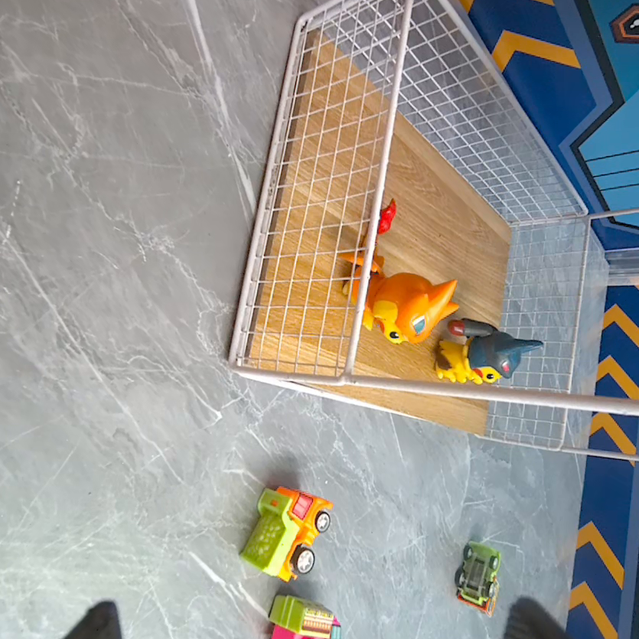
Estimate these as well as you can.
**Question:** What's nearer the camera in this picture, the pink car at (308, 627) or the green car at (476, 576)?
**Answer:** The pink car

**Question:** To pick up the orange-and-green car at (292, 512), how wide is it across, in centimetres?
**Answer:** About 3.2 cm

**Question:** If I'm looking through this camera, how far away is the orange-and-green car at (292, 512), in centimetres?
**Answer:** About 28.2 cm

